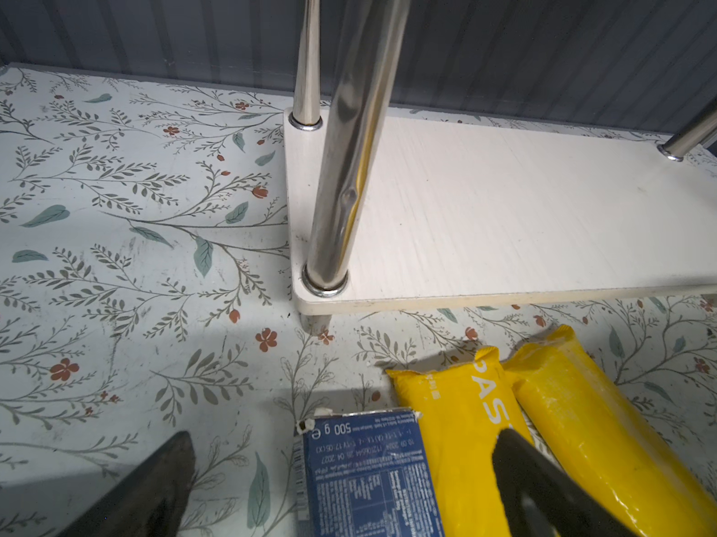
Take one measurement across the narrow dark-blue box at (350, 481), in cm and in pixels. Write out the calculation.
Real size: about 7.5 cm
Edge pixels: (296, 485), (430, 476)
Size in pixels = sqrt((430 - 296)^2 + (485 - 476)^2) = 134 px
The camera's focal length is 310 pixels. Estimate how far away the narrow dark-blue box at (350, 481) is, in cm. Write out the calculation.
Distance = focal length * real size / size in pixels = 310 * 7.5 / 134 = 17.4 cm
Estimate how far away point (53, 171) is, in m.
0.278
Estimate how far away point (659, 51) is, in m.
0.492
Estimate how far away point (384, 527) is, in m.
0.156
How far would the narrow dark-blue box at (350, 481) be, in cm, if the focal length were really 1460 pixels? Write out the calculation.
Distance = focal length * real size / size in pixels = 1460 * 7.5 / 134 = 81.7 cm
